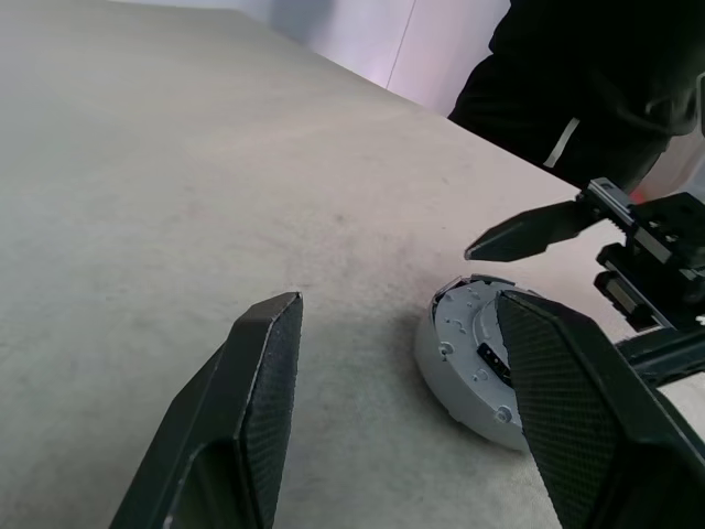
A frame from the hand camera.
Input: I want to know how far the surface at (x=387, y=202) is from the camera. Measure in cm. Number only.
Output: 32.6
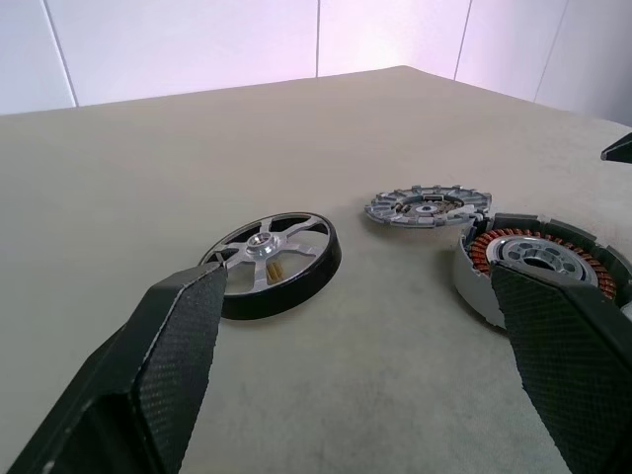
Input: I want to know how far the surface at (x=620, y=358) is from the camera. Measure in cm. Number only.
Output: 5.9
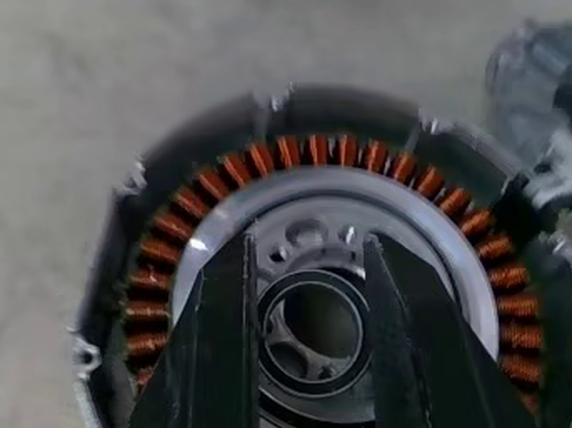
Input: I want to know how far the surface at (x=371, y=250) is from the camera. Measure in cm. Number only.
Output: 9.4
